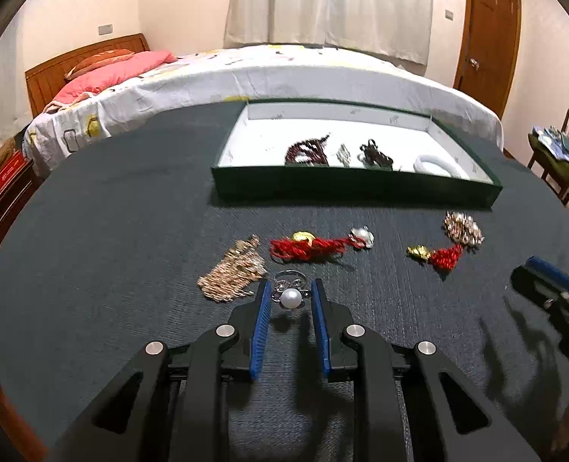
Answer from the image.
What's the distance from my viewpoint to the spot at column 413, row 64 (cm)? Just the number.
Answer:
138.2
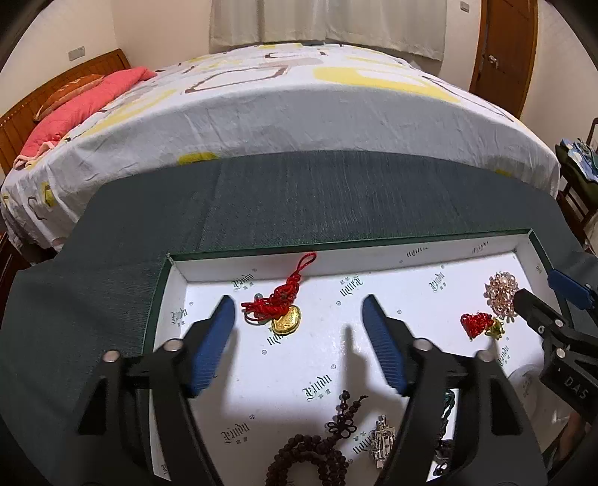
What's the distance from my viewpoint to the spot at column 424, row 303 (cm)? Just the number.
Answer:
14.6
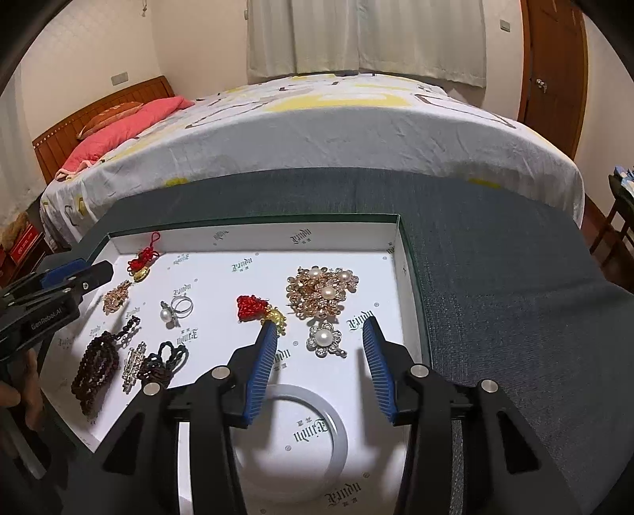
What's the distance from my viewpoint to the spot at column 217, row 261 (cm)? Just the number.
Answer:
20.3
